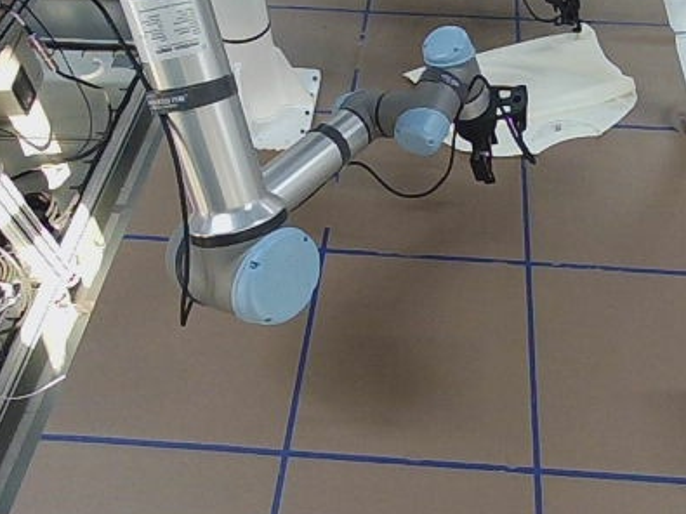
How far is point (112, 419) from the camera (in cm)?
105.3
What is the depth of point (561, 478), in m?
0.999
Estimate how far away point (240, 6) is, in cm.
121.5
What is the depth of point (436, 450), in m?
1.023
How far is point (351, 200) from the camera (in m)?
1.321
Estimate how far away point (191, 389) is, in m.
1.082
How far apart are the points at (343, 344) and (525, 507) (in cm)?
40.6
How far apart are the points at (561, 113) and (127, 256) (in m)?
0.981
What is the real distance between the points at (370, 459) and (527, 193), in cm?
64.4
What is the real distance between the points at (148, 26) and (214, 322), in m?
0.635
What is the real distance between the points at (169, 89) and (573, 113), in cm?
104.9
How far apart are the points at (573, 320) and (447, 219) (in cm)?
32.5
